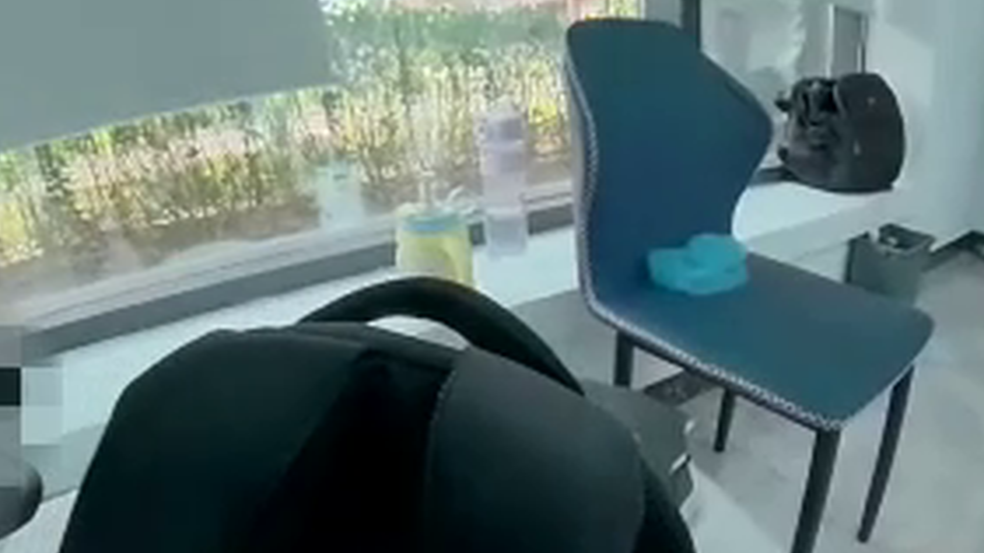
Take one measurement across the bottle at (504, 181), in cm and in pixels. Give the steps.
Physical size ≈ 30.0 cm
Opposite edges: (500, 106), (508, 253)
Apparent size = √((508 - 500)² + (253 - 106)²) = 147 px
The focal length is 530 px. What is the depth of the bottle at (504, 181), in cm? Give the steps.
Depth = focal length × physical size / apparent size = 530 × 30.0 / 147 = 108.2 cm
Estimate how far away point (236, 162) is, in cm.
106.7
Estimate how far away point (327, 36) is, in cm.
84.9
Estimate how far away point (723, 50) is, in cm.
152.2
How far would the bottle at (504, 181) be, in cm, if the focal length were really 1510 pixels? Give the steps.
Depth = focal length × physical size / apparent size = 1510 × 30.0 / 147 = 308.2 cm
